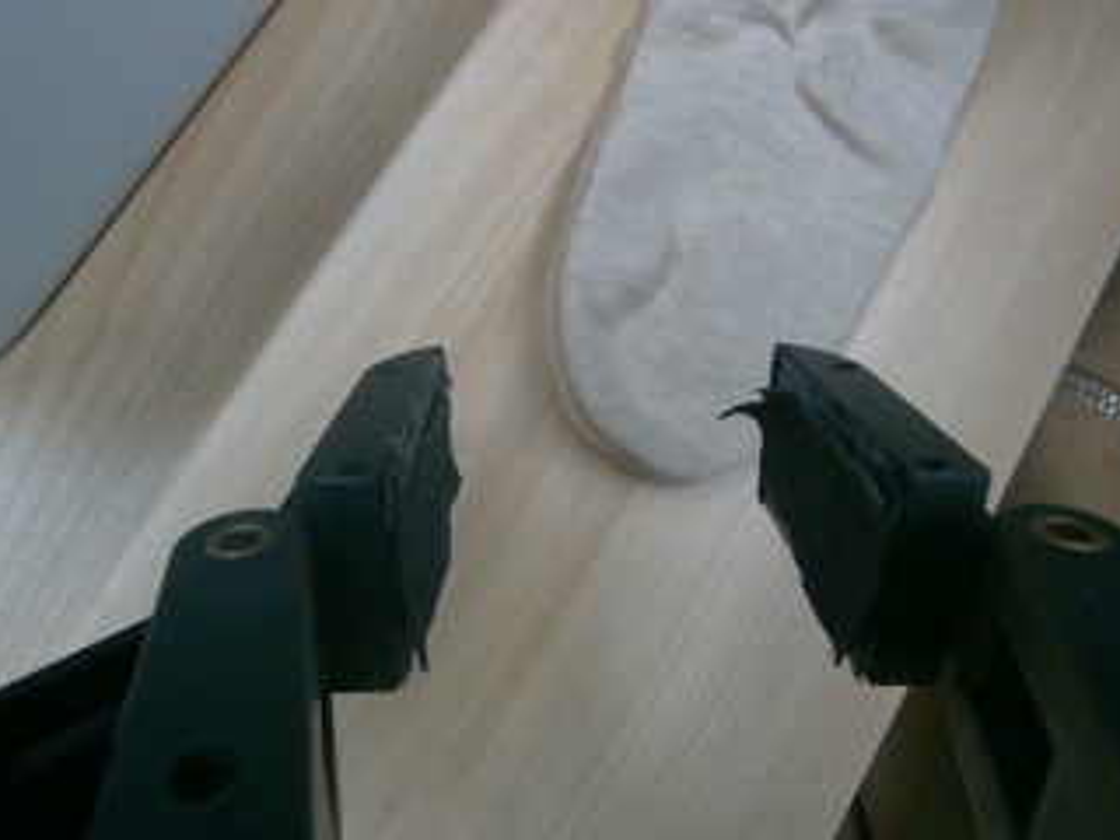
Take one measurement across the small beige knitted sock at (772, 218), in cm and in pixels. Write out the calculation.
True size ≈ 8.1 cm
Edge pixels: (594, 144), (885, 265)
Apparent size = sqrt((885 - 594)^2 + (265 - 144)^2) = 315 px
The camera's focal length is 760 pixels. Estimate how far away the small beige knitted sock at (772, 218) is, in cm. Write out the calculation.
Depth = focal length * true size / apparent size = 760 * 8.1 / 315 = 19.5 cm
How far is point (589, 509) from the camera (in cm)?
18.1
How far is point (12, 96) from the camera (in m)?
0.124
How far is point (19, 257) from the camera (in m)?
0.150
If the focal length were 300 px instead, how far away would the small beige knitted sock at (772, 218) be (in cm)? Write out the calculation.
Depth = focal length * true size / apparent size = 300 * 8.1 / 315 = 7.7 cm
